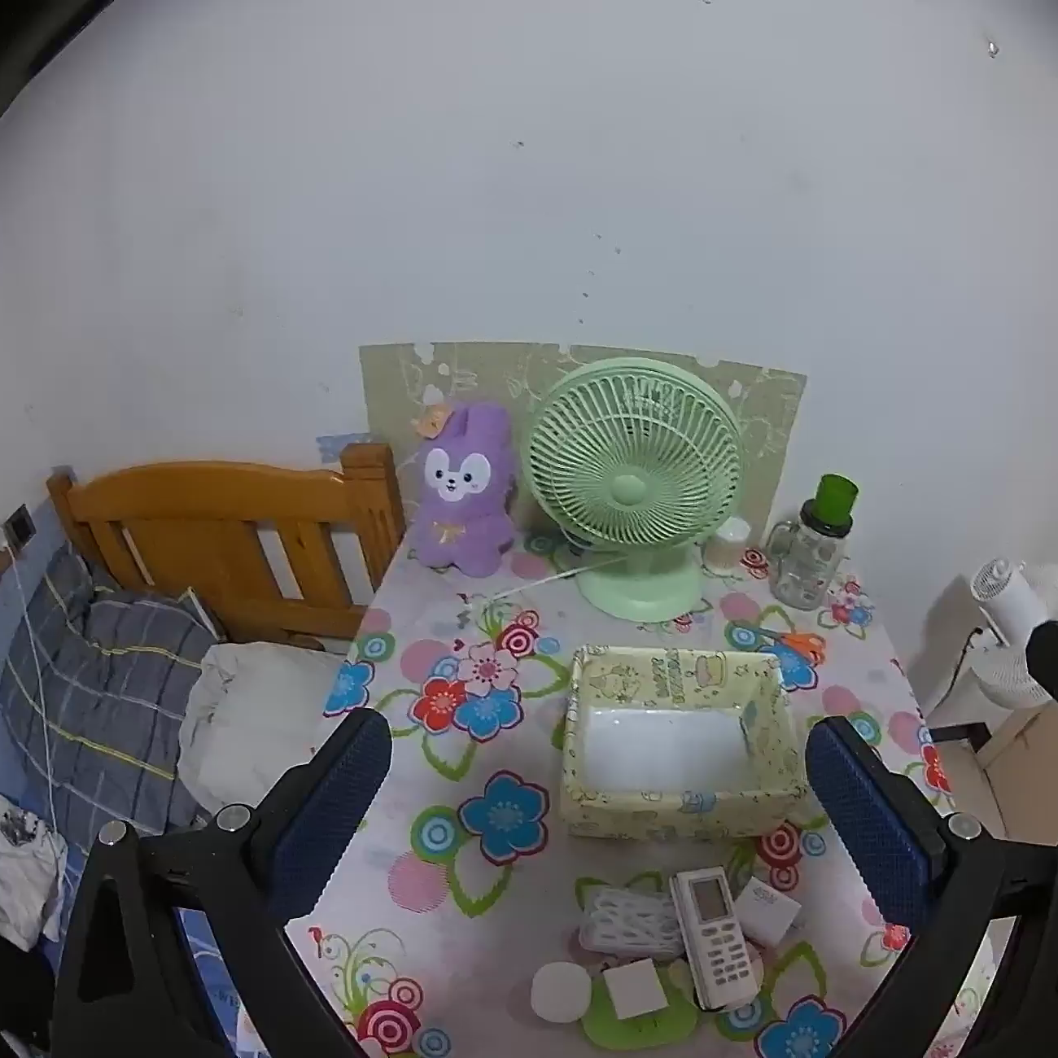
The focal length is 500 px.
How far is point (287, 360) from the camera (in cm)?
56.6
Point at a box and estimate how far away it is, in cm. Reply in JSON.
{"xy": [677, 744], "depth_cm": 48.0}
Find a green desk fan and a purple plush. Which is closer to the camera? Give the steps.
Green desk fan: at (631, 456), depth ≈ 43.5 cm
Purple plush: at (460, 526), depth ≈ 62.2 cm
Depths: 43.5 < 62.2
Answer: green desk fan
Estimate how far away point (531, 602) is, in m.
0.638
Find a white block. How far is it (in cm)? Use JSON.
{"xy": [636, 990], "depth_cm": 27.5}
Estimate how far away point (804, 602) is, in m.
0.645
